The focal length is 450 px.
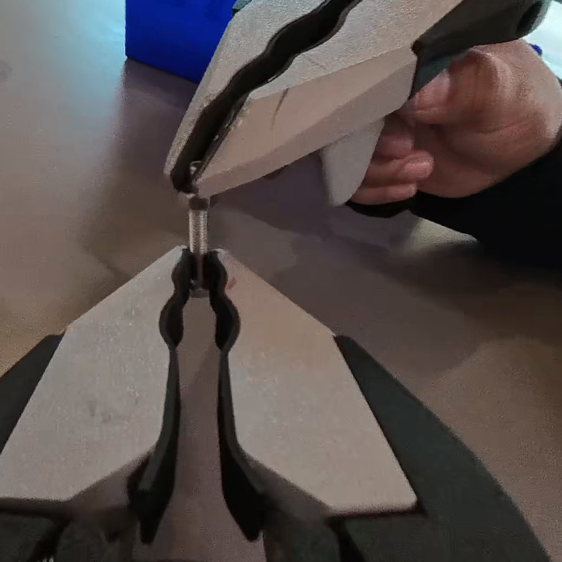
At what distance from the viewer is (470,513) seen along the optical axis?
0.223 ft

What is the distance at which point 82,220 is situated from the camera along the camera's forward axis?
224 mm

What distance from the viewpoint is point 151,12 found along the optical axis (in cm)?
31.7

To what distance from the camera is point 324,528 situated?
0.062 m

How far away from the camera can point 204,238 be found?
0.430ft

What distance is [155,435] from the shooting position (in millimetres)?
70
